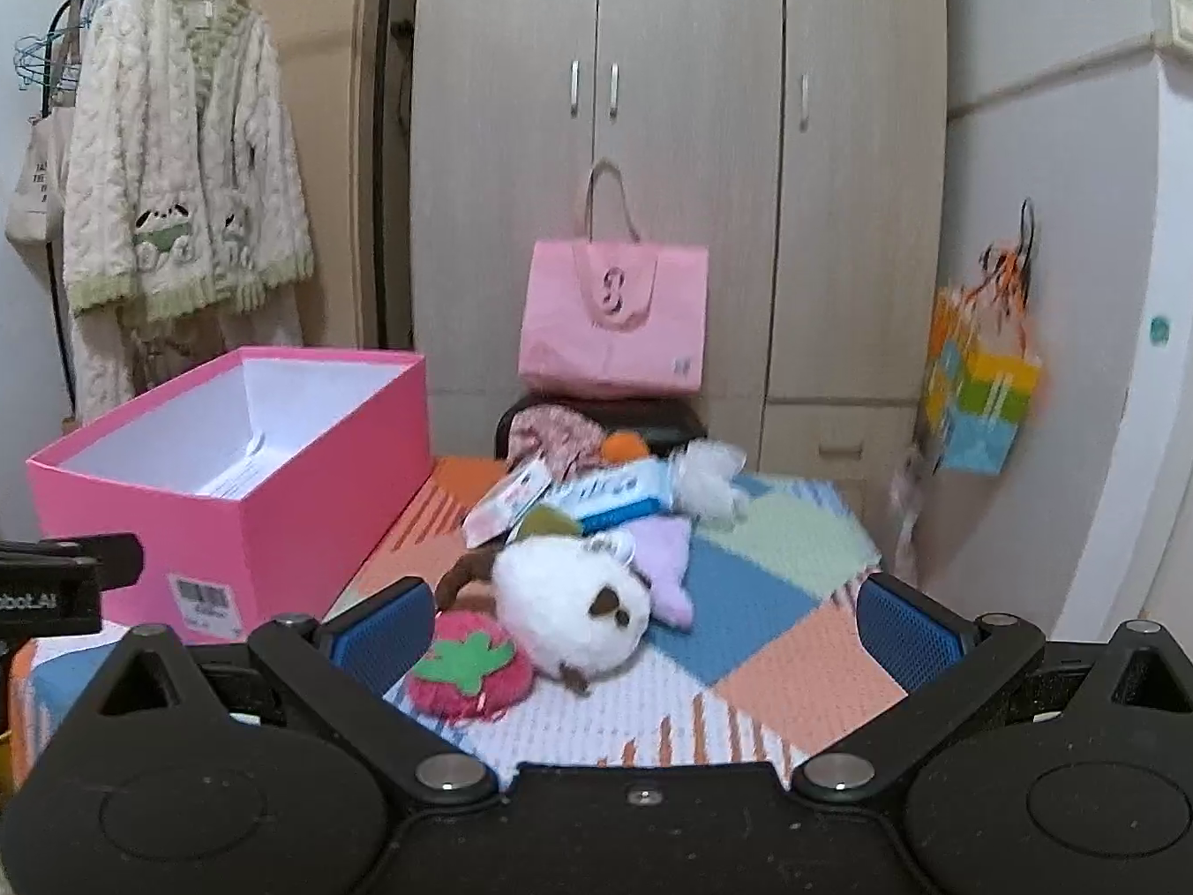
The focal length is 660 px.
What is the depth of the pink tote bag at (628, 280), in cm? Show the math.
Physical span ≈ 31.4 cm
Edges: (529, 272), (707, 287)
Apparent span = √((707 − 529)² + (287 − 272)²) = 179 px
Distance from the camera = focal length × physical span ÷ apparent span = 660 × 31.4 ÷ 179 = 115.8 cm
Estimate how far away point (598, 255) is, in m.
1.139
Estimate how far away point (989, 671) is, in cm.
7.3
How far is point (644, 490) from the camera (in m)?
0.454
